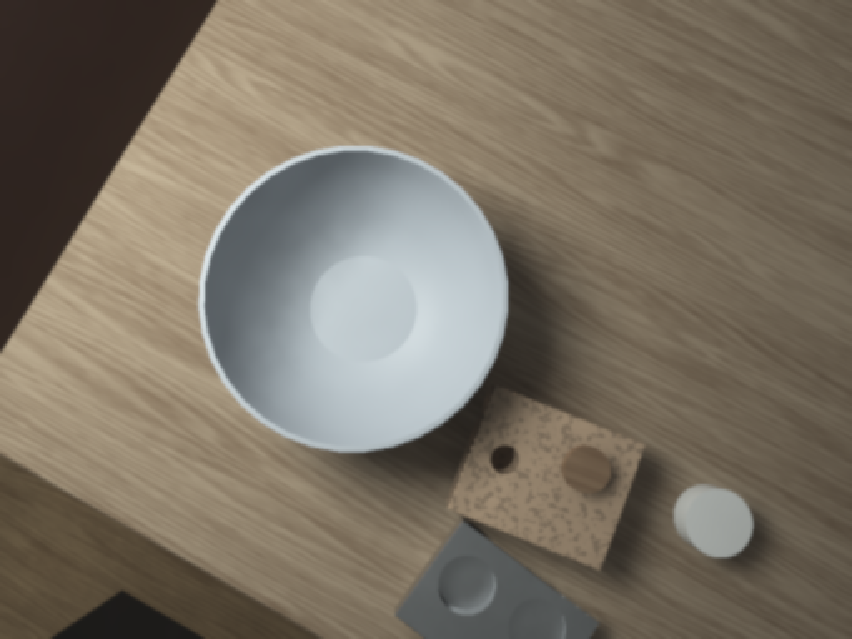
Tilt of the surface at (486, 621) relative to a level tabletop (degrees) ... 1 deg
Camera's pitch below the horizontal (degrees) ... 84 deg
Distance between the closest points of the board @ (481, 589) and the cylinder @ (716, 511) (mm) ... 77 mm
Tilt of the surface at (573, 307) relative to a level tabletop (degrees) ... 0 deg
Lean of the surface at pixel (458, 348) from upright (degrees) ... 36 deg
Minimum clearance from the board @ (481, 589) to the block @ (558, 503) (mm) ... 5 mm
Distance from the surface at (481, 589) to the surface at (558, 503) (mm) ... 79 mm
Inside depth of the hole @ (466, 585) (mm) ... 11 mm
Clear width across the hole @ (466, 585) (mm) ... 37 mm
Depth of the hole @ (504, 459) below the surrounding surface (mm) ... 26 mm
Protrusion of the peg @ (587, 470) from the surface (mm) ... 8 mm
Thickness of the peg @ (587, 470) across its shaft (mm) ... 28 mm
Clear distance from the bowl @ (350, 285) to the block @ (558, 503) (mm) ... 22 mm
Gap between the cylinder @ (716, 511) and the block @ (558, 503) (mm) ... 42 mm
